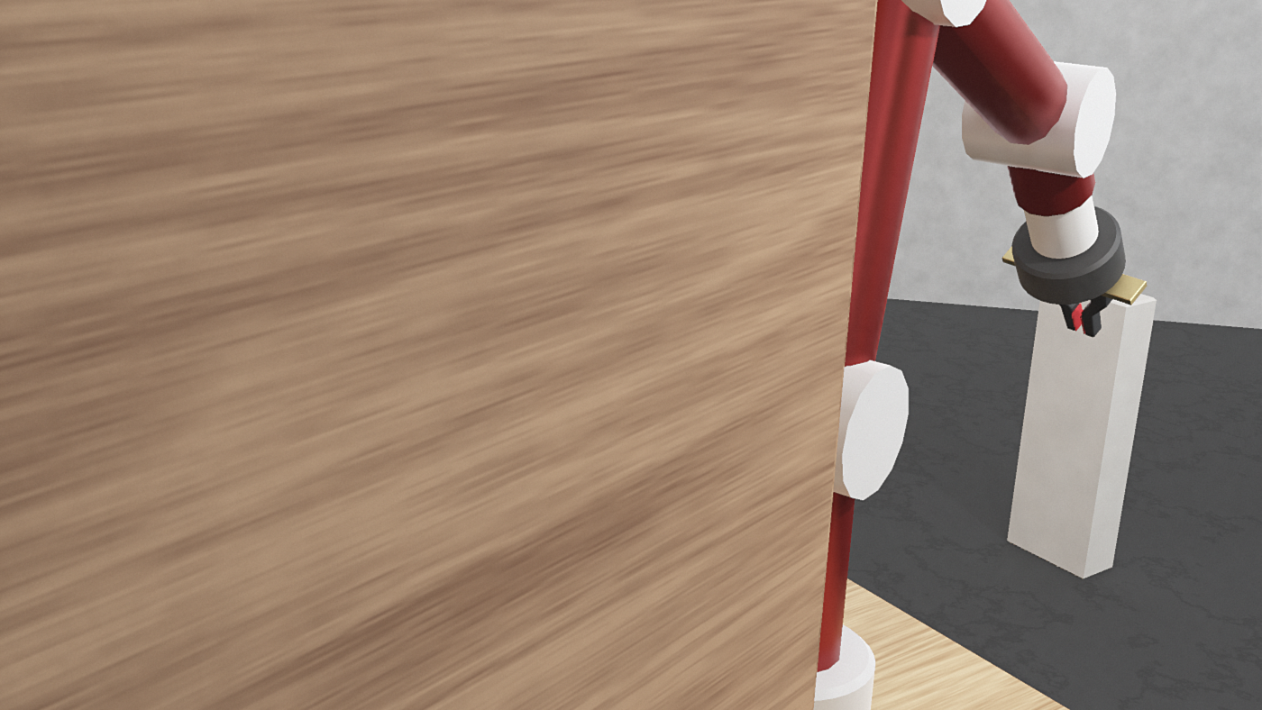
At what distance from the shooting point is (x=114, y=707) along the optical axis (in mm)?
346

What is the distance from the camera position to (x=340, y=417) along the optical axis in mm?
382

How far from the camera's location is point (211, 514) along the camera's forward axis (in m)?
0.355

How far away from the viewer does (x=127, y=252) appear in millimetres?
319

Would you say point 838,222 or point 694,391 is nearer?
point 694,391

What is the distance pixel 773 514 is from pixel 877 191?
0.709ft

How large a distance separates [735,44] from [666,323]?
9.9 cm

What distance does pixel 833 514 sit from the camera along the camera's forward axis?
76.6 cm

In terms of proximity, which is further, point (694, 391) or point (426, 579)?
point (694, 391)

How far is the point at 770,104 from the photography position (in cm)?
51.1

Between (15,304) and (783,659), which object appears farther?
(783,659)

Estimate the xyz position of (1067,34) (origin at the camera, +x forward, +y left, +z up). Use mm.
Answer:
(3551, -1098, 806)

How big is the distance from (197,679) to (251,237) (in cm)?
11.6

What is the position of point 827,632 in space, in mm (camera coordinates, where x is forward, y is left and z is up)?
(791, -110, -155)

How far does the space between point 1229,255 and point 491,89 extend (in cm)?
363.3

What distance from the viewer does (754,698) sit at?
2.006 ft

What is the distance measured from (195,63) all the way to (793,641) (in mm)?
401

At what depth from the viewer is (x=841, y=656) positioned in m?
0.815

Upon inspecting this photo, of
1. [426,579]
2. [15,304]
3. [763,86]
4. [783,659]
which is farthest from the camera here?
[783,659]

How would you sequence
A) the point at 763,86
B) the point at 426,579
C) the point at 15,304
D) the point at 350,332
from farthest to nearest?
the point at 763,86 → the point at 426,579 → the point at 350,332 → the point at 15,304

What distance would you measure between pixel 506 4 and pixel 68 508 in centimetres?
17.8

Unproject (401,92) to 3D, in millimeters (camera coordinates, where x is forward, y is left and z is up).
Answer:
(371, 60, 69)

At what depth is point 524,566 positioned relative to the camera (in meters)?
0.461
